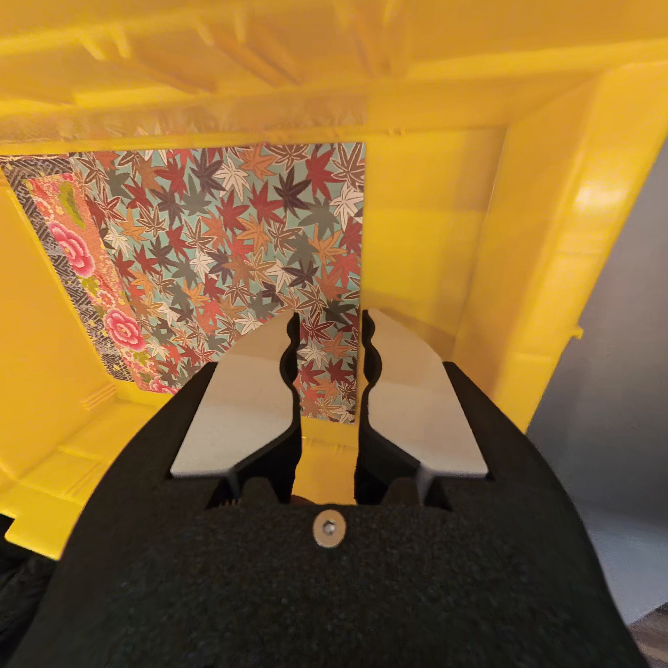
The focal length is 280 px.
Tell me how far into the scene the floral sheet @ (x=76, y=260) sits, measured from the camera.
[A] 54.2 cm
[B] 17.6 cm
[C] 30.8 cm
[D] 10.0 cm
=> B
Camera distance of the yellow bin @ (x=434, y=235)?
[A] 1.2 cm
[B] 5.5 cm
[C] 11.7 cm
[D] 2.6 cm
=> C
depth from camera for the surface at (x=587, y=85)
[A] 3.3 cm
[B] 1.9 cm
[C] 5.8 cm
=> C
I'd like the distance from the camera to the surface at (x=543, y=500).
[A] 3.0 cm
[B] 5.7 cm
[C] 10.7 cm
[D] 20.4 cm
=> B
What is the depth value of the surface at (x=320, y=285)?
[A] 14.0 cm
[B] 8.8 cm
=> A
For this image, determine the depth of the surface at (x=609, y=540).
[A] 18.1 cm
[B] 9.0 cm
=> A
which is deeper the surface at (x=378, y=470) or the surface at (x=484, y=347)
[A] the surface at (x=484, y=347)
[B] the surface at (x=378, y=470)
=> A
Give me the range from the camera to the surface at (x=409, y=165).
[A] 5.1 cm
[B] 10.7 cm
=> B
